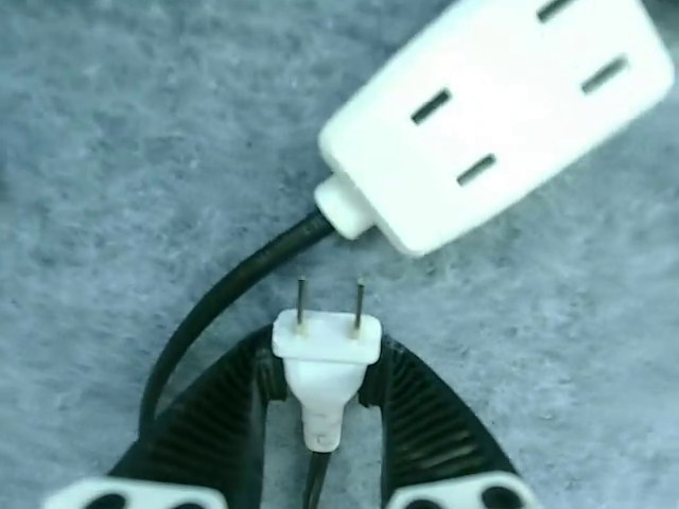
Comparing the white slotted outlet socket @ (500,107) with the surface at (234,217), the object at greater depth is the surface at (234,217).
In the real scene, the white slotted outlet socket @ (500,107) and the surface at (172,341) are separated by 7.9 centimetres, point to point.
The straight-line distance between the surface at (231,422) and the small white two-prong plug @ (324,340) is 2.4 centimetres.
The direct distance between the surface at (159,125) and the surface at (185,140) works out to 0.5 centimetres.
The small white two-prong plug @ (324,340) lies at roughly 10.2 centimetres from the camera.
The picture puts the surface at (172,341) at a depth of 10.2 centimetres.
